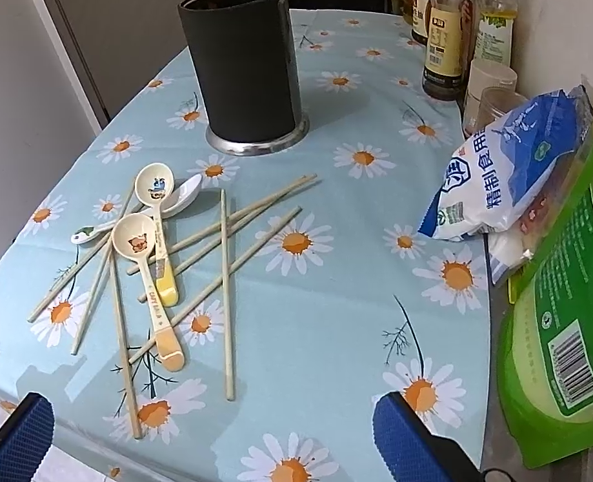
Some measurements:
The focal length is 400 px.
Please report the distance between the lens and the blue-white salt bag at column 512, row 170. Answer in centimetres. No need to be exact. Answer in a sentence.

Seen from the camera, the blue-white salt bag at column 512, row 170 lies at a depth of 28 cm.

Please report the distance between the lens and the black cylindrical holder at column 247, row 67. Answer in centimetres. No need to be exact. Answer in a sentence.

Seen from the camera, the black cylindrical holder at column 247, row 67 lies at a depth of 35 cm.

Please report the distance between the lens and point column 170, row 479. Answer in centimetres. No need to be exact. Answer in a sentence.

Seen from the camera, point column 170, row 479 lies at a depth of 23 cm.

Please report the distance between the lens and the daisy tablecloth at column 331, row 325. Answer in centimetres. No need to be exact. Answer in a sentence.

Seen from the camera, the daisy tablecloth at column 331, row 325 lies at a depth of 28 cm.

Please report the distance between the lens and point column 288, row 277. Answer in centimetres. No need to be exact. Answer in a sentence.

Seen from the camera, point column 288, row 277 lies at a depth of 31 cm.

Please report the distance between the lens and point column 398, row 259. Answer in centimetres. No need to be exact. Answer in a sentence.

Seen from the camera, point column 398, row 259 lies at a depth of 31 cm.

